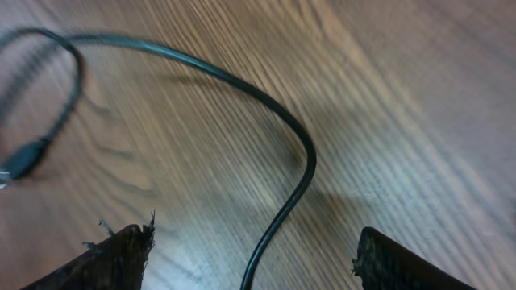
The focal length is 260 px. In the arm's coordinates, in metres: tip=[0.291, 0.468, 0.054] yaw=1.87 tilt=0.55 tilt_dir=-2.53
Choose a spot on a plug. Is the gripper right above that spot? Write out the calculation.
Plug: pixel (23, 157)
Spot straight below the gripper: (275, 211)
Gap right in the image ≈ -0.196 m
Gap up in the image ≈ 0.032 m
Image right, in the arm's axes = (cos(yaw), sin(yaw)) = (cos(1.87), sin(1.87)) = (-0.295, 0.956)
Image up, in the arm's axes = (-sin(yaw), cos(yaw)) = (-0.956, -0.295)
Move = gap right × image right + gap up × image up = -0.196 × (-0.295, 0.956) + 0.032 × (-0.956, -0.295) = (0.027, -0.197) m
Target = tip + move = (0.291, 0.468) + (0.027, -0.197) = (0.318, 0.271) m
Length of the move = √(0.027² + (-0.197)²) = 0.199 m
Lined up (within 0.02 m)? 0.199 ≥ 0.02, so no
